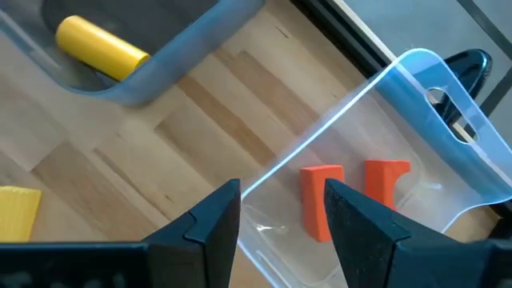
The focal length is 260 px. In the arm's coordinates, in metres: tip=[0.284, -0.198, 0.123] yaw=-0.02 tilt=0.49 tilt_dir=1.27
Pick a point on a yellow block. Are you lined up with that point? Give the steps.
Yellow block: pixel (97, 47)
Where the gripper would land: (249, 179)
Gap right in the image ≈ -0.127 m
Gap up in the image ≈ 0.103 m
Image right, in the arm's axes = (cos(yaw), sin(yaw)) = (cos(-0.02), sin(-0.02)) = (1.000, -0.020)
Image up, in the arm's axes = (-sin(yaw), cos(yaw)) = (0.020, 1.000)
Move = gap right × image right + gap up × image up = -0.127 × (1.000, -0.020) + 0.103 × (0.020, 1.000) = (-0.125, 0.106) m
New position = tip + move = (0.284, -0.198) + (-0.125, 0.106) = (0.159, -0.092) m
Length of the move = √((-0.125)² + 0.106²) = 0.164 m
Lined up (within 0.02 m)? 0.164 ≥ 0.02, so no
